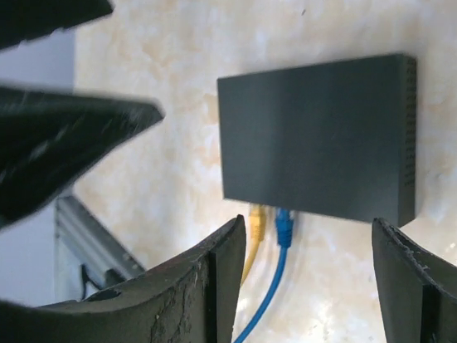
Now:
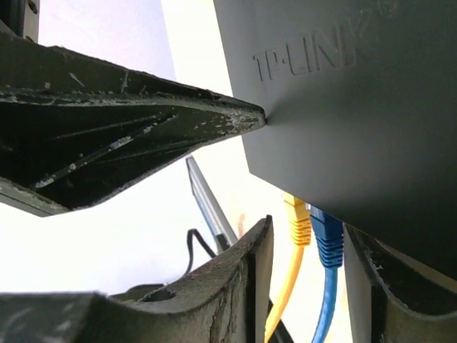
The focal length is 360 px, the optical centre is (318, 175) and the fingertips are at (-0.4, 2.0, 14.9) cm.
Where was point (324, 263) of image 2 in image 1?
[282, 246]
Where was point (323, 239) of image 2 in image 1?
[284, 231]
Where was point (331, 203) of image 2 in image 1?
[302, 205]
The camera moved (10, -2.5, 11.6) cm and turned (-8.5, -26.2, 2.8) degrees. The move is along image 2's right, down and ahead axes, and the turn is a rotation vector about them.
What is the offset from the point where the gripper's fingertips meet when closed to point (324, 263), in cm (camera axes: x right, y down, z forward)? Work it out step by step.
In image 1: (282, 246)
Lens distortion: small
Without the rotation = (282, 246) rotated by (8.5, 26.2, -2.8) degrees = (454, 191)
Disparity in x = 454 - 324 = 130 px
Pixels from centre = 454 - 318 = 136 px
Depth = (focal length × move right - pixels from centre × move ahead) / disparity = (360 × 10 - 136 × 11.6) / 130 = (3600 - 1577.6) / 130 = 2022.4 / 130 = 15.6 cm
Right of the camera = (x - centre x) × depth / focal length = (324 - 318) × 15.6 / 360 = 0.3 cm
Down from the camera = (y - centre y) × depth / focal length = (263 - 175) × 15.6 / 360 = 3.8 cm
From the fingertips = (right, down, depth) - fingertips = (0.3, 3.8, 15.6) - (-0.4, 2.0, 14.9) = (0.7, 1.8, 0.7) cm
Between the fingers? maybe
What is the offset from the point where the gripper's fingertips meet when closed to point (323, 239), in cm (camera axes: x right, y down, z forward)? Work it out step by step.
In image 1: (284, 231)
Lens distortion: small
Without the rotation = (284, 231) rotated by (8.5, 26.2, -2.8) degrees = (456, 176)
Disparity in x = 456 - 323 = 133 px
Pixels from centre = 456 - 318 = 138 px
Depth = (focal length × move right - pixels from centre × move ahead) / disparity = (360 × 10 - 138 × 11.6) / 133 = (3600 - 1600.8) / 133 = 1999.2 / 133 = 15.0 cm
Right of the camera = (x - centre x) × depth / focal length = (323 - 318) × 15.0 / 360 = 0.2 cm
Down from the camera = (y - centre y) × depth / focal length = (239 - 175) × 15.0 / 360 = 2.7 cm
From the fingertips = (right, down, depth) - fingertips = (0.2, 2.7, 15.0) - (-0.4, 2.0, 14.9) = (0.6, 0.7, 0.1) cm
Between the fingers? yes
